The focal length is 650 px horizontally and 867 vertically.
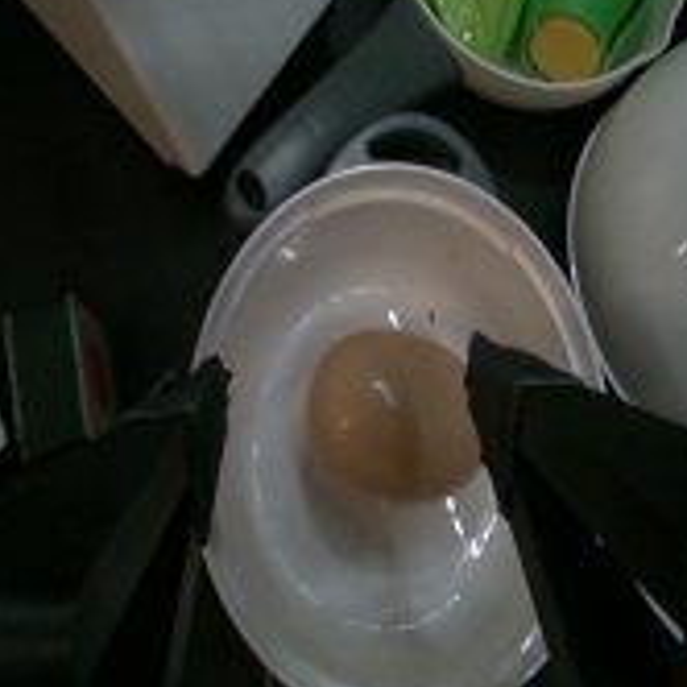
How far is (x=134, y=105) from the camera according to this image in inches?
8.48

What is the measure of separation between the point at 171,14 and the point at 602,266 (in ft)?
0.49

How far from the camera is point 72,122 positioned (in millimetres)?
245

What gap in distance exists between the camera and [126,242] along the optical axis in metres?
0.24

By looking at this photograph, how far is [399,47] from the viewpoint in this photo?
226mm

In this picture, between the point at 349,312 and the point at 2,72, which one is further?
the point at 2,72

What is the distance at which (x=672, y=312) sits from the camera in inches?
7.75

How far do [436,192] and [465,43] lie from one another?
58 mm

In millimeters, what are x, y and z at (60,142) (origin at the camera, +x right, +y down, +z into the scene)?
(-110, -58, 243)

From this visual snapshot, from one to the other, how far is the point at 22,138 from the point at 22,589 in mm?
208

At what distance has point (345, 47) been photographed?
253mm

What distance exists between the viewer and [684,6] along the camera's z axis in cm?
25.9

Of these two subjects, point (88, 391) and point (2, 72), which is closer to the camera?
point (88, 391)

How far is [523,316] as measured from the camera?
205 millimetres

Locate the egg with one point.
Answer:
(378, 420)

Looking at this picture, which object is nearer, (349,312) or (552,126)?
(349,312)

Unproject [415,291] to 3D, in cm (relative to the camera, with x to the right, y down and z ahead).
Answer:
(2.3, -1.3, 21.0)

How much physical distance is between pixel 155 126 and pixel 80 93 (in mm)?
56
